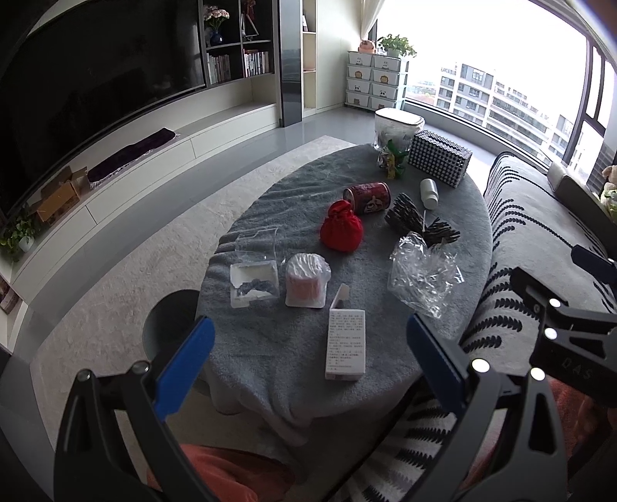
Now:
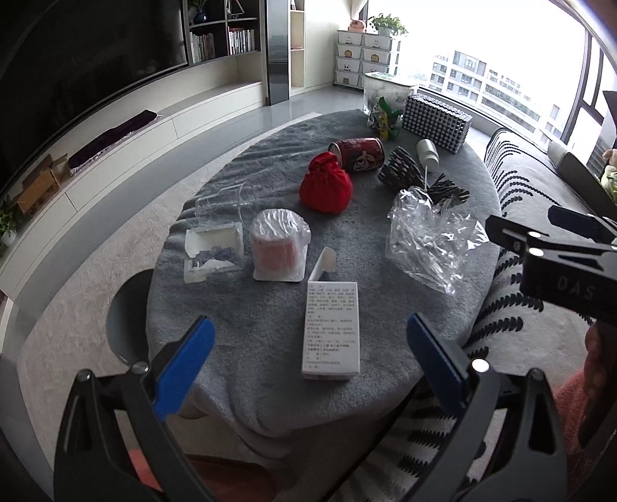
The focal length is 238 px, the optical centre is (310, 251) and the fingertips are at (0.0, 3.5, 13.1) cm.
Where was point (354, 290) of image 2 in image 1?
[362, 316]
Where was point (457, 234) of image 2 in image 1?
[445, 271]
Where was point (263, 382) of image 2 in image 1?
[294, 382]
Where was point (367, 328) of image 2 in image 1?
[371, 343]
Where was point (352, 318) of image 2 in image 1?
[360, 336]
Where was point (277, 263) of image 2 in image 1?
[306, 295]
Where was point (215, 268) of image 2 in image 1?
[256, 297]
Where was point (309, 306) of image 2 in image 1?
[330, 327]
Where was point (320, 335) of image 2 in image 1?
[338, 347]
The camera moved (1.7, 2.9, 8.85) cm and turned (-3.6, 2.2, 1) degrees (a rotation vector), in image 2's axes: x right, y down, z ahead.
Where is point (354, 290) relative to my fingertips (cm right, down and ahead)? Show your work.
Same point in image 1: (362, 316)
Lens distortion: small
Without the rotation = (362, 316) rotated by (3.6, -2.2, -1) degrees = (353, 299)
Shift in y = 299 - 290 = 9 px, too small to triangulate
Estimated depth ~ 21.7 cm
Right of the camera ~ 4.1 cm
Down from the camera ~ 3.7 cm
From the fingertips = (right, down, depth) - fingertips = (4.1, 3.7, 21.7) - (0.0, 3.5, 13.1) = (4.1, 0.2, 8.6) cm
Between the fingers? no
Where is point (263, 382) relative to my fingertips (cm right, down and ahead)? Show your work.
Same point in image 1: (294, 382)
Lens distortion: too large to triangulate
Estimated depth ~ 20.4 cm
Right of the camera ~ -4.6 cm
Down from the camera ~ 12.9 cm
From the fingertips = (right, down, depth) - fingertips = (-4.6, 12.9, 20.4) - (0.0, 3.5, 13.1) = (-4.6, 9.4, 7.3) cm
Between the fingers? no
